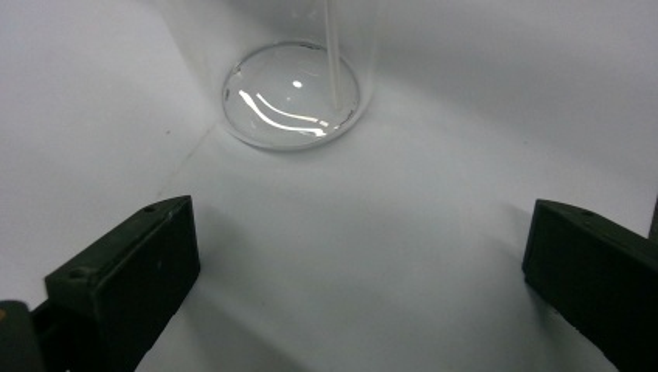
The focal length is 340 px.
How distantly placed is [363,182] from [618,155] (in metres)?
0.09

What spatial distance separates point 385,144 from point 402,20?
63mm

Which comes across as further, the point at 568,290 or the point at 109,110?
the point at 109,110

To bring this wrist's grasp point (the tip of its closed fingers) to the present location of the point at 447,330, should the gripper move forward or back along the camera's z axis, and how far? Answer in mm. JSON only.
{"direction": "back", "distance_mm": 23}

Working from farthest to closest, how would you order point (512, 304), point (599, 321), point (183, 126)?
point (183, 126) → point (512, 304) → point (599, 321)

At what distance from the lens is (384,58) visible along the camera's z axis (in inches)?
5.18

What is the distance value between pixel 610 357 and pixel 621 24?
147mm

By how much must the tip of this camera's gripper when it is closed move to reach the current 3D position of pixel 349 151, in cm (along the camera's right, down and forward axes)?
(-0.2, -1.8, 0.1)

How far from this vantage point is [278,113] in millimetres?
119

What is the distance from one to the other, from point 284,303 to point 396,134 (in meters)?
0.07

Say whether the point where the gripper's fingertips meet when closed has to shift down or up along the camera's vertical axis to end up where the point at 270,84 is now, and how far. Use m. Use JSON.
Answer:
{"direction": "up", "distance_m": 0.044}

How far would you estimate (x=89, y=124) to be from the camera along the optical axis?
0.12 m

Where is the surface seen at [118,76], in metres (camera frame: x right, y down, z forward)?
(-0.079, -0.041, 0.126)

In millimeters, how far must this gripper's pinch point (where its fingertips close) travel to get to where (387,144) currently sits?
23

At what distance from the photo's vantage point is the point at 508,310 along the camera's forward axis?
9.2 cm

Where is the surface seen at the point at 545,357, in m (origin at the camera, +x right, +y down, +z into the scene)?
(0.056, 0.045, 0.087)

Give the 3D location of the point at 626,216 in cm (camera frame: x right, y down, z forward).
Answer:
(9.3, 1.0, 10.5)

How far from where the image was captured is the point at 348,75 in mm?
127

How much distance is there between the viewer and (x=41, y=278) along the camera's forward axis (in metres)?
0.09

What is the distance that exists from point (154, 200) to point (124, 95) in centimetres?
4.7

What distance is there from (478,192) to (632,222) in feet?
0.15

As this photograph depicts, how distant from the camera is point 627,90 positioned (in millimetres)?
127

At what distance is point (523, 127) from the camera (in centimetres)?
11.8

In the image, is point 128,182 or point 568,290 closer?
point 568,290

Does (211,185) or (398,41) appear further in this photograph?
(398,41)

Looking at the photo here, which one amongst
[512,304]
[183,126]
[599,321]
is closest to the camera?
[599,321]

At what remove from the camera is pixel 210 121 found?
0.12 m
